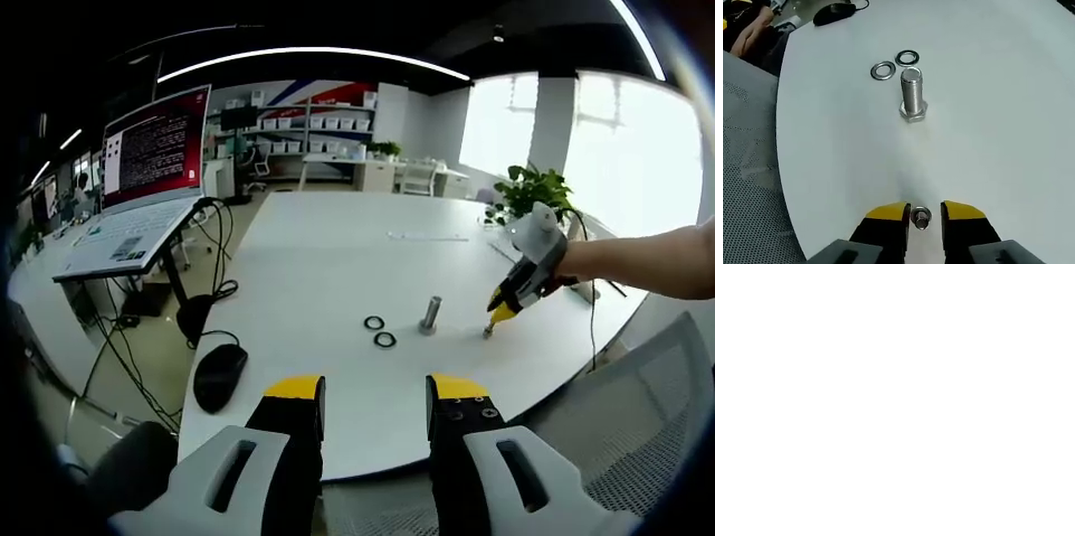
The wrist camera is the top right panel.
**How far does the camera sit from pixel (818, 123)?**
around 21 cm

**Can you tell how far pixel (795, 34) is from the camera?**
around 33 cm

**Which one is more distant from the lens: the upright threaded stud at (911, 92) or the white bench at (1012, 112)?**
the white bench

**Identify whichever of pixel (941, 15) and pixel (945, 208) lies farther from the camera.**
pixel (941, 15)

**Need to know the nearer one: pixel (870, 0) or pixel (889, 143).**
pixel (889, 143)

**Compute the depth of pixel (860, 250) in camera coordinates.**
around 6 cm

